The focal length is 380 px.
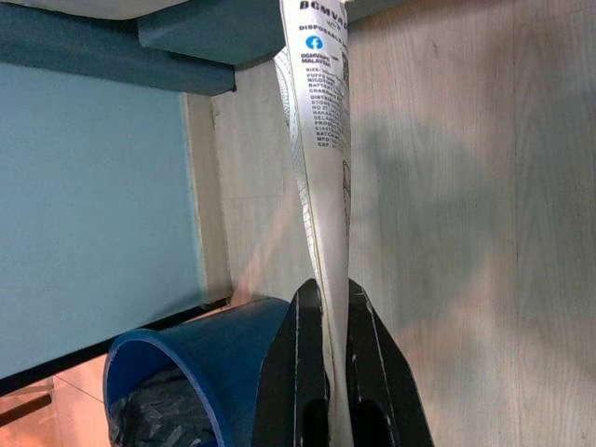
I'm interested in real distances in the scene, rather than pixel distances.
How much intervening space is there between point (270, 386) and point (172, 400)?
696 millimetres

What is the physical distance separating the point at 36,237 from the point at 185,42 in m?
0.366

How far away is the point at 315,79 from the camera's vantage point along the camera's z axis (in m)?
0.105

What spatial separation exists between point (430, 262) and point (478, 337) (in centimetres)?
12.4

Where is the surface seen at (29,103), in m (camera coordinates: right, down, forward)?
(-0.382, -0.166, 0.531)

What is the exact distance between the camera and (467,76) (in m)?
0.513

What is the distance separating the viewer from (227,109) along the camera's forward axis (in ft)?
2.566

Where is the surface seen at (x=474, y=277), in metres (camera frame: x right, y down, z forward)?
(0.244, 0.078, 0.537)

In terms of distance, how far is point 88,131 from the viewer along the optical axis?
596 mm

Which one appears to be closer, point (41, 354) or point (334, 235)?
point (334, 235)

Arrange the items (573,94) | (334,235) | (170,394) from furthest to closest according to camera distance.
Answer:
(170,394), (573,94), (334,235)

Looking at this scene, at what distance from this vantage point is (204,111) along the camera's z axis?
0.757 metres

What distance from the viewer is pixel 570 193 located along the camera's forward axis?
45.9cm

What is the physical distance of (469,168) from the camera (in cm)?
52.5

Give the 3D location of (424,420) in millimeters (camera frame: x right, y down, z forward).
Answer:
(21, 35, 66)

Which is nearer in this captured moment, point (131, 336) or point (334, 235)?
point (334, 235)

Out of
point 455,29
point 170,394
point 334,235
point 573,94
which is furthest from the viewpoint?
point 170,394

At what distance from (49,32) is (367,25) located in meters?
0.443

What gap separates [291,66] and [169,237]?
0.650 m

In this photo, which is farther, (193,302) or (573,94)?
(193,302)

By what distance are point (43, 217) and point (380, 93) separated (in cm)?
53.9

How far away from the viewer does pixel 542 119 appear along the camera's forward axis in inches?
18.43

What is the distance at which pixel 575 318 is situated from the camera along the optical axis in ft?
1.541
